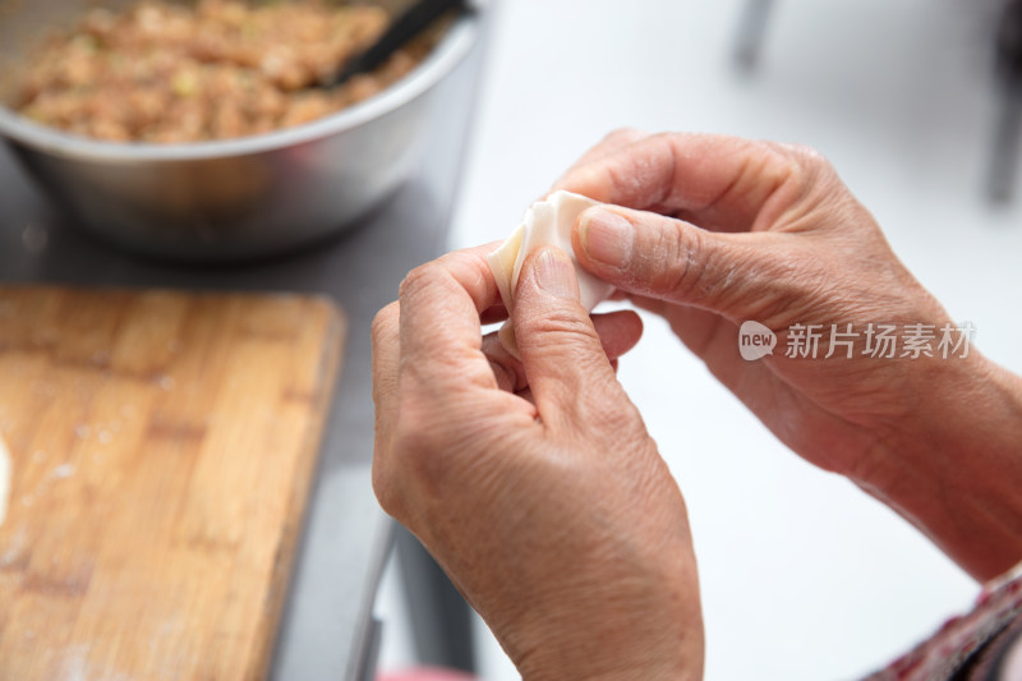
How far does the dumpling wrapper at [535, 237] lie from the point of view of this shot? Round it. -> 0.35 metres
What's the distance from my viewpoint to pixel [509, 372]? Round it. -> 0.37 metres
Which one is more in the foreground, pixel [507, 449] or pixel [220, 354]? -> pixel [507, 449]
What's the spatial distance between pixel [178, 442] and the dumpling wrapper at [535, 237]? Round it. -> 0.18 metres
